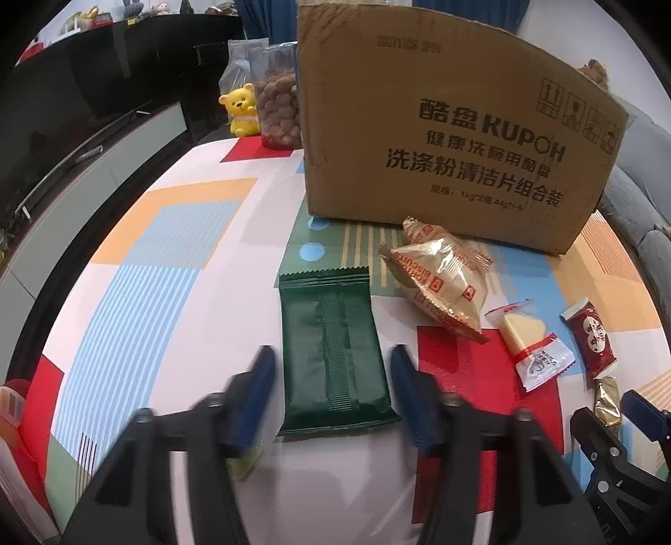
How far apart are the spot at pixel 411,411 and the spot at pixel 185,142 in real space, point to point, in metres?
1.777 m or so.
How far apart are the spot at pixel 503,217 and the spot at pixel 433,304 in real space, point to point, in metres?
0.104 m or so.
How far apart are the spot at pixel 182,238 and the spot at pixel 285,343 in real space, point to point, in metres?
0.141 m or so.
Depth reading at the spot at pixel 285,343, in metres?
0.124 m, roughly.
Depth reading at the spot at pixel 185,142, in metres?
I'd estimate 1.247 m.
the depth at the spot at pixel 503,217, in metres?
I'd estimate 0.153 m.
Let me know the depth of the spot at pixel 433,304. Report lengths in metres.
The depth is 0.114 m.
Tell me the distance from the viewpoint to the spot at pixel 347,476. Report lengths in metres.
I'd say 0.091 m.
